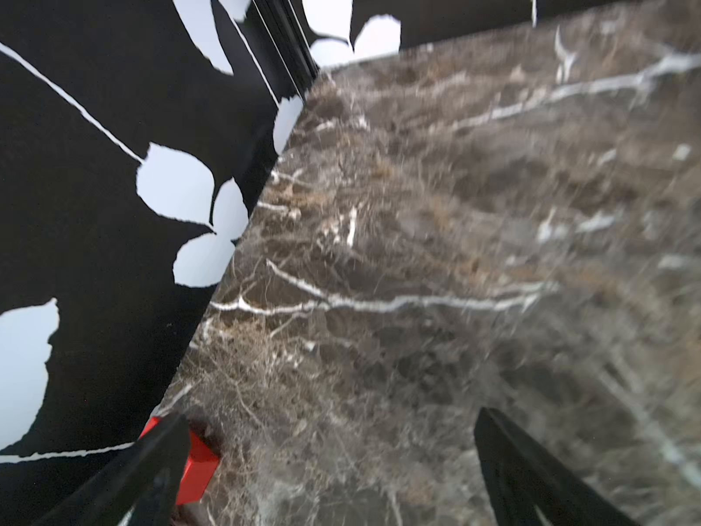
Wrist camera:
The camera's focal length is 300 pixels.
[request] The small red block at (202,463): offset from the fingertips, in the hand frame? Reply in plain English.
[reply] 9.0 centimetres to the left, 13.3 centimetres down and 6.4 centimetres forward, gripper frame.
